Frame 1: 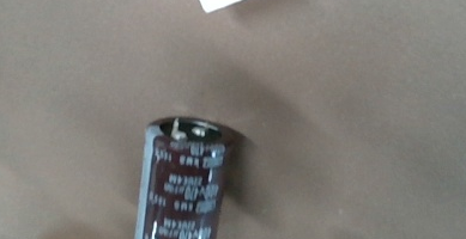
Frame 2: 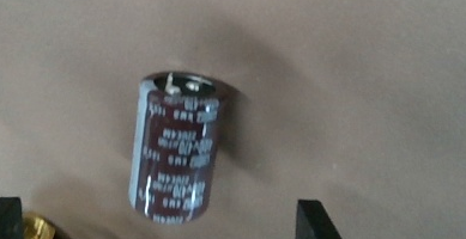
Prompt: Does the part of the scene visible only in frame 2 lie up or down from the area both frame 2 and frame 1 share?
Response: Down

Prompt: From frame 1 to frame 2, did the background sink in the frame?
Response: No

